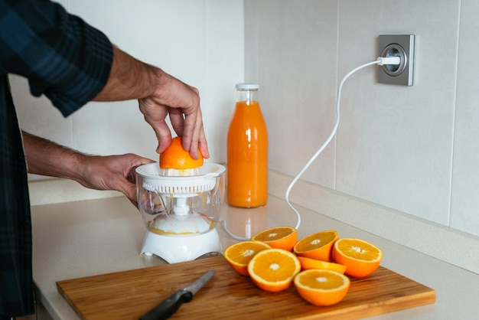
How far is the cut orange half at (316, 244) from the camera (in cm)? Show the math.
Edges: (294, 246), (332, 245)
Real span: about 6.5 cm
Span in pixels = sqrt((332 - 294)^2 + (246 - 245)^2) = 38 px
Focal length: about 640 px
Distance = focal length * real span / span in pixels = 640 * 6.5 / 38 = 109.5 cm
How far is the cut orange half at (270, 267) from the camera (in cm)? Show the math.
Edges: (247, 269), (300, 269)
Real span: about 8.3 cm
Span in pixels = 300 - 247 = 53 px
Distance = focal length * real span / span in pixels = 640 * 8.3 / 53 = 100.2 cm
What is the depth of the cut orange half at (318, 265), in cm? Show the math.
Edges: (300, 262), (345, 269)
Real span: about 7.2 cm
Span in pixels = sqrt((345 - 300)^2 + (269 - 262)^2) = 46 px
Distance = focal length * real span / span in pixels = 640 * 7.2 / 46 = 100.2 cm
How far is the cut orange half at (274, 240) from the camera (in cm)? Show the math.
Edges: (252, 236), (294, 245)
Real span: about 7.7 cm
Span in pixels = sqrt((294 - 252)^2 + (245 - 236)^2) = 43 px
Distance = focal length * real span / span in pixels = 640 * 7.7 / 43 = 114.6 cm
